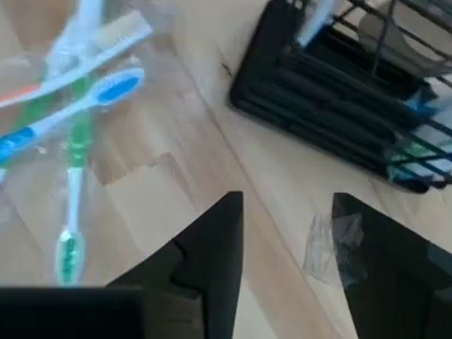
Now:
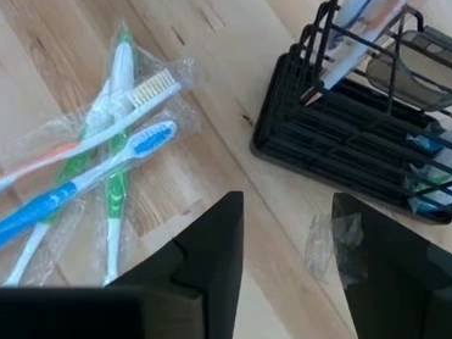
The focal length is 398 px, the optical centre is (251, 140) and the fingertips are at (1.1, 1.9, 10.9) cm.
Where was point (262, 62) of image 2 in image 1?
[249, 6]
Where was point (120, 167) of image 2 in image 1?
[84, 114]
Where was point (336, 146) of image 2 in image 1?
[316, 111]
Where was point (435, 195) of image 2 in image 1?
[413, 166]
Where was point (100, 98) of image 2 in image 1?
[63, 36]
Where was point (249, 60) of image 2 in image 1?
[234, 2]
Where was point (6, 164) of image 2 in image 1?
out of view
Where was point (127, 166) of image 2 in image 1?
[91, 113]
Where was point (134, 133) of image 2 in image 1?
[100, 78]
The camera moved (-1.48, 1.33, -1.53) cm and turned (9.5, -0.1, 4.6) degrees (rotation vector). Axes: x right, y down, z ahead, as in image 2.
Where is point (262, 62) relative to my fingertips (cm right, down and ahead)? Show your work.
Match in image 1: (249, 6)
Lens distortion: small
With the camera's turn undone = (249, 6) rotated by (-9.5, 0.1, -4.6) degrees = (242, 77)
Shift in x = 242 - 262 = -20 px
Pixels from centre = 242 - 251 = -9 px
Depth = (focal length * move right - pixels from centre * move ahead) / shift = (398 * (-1.48) - (-9) * (-1.53)) / (-20) = (-589.04 - 13.77) / (-20) = -602.81 / (-20) = 30.1 cm
Right of the camera = (x - centre x) * depth / focal length = (262 - 251) * 30.1 / 398 = 0.8 cm
Down from the camera = (y - centre y) * depth / focal length = (62 - 140) * 30.1 / 398 = -5.9 cm
From the fingertips = (right, down, depth) - fingertips = (0.8, -5.9, 30.1) - (1.1, 1.9, 10.9) = (-0.3, -7.8, 19.2) cm
Between the fingers? no
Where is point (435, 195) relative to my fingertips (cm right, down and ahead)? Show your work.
Match in image 1: (413, 166)
Lens distortion: small
With the camera's turn undone = (413, 166) rotated by (-9.5, 0.1, -4.6) degrees = (422, 220)
Shift in y = 220 - 195 = 25 px
Pixels from centre = 220 - 140 = 80 px
Depth = (focal length * move down - pixels from centre * move ahead) / shift = (398 * 1.33 - 80 * (-1.53)) / 25 = (529.34 - (-122.4)) / 25 = 651.74 / 25 = 26.1 cm
Right of the camera = (x - centre x) * depth / focal length = (435 - 251) * 26.1 / 398 = 12.1 cm
Down from the camera = (y - centre y) * depth / focal length = (195 - 140) * 26.1 / 398 = 3.6 cm
From the fingertips = (right, down, depth) - fingertips = (12.1, 3.6, 26.1) - (1.1, 1.9, 10.9) = (11.0, 1.7, 15.2) cm
Between the fingers? no
